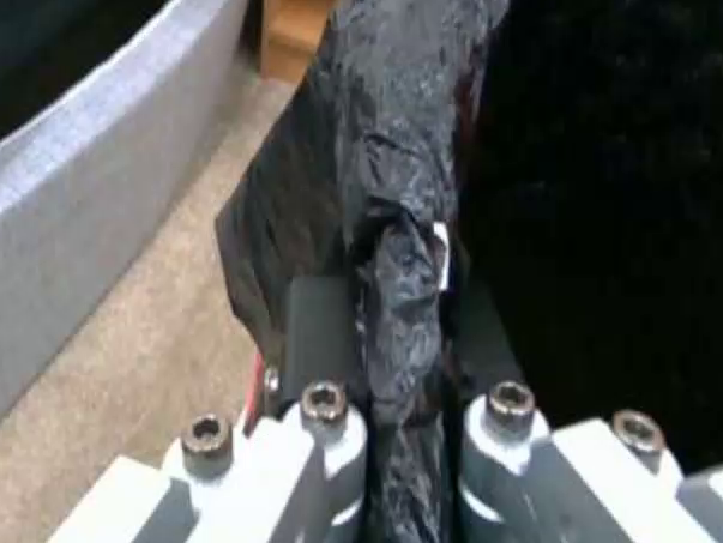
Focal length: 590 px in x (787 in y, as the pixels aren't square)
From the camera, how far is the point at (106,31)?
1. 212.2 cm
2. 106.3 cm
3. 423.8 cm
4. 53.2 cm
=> 4
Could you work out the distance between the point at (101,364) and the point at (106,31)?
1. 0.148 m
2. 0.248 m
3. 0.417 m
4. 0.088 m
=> 2
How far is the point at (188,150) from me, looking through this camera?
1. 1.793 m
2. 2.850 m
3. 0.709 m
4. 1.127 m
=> 3
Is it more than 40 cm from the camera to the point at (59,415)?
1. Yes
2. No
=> 1
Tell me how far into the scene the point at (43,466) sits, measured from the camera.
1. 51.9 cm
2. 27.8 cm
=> 1
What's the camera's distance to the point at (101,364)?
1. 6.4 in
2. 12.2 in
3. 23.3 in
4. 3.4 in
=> 3
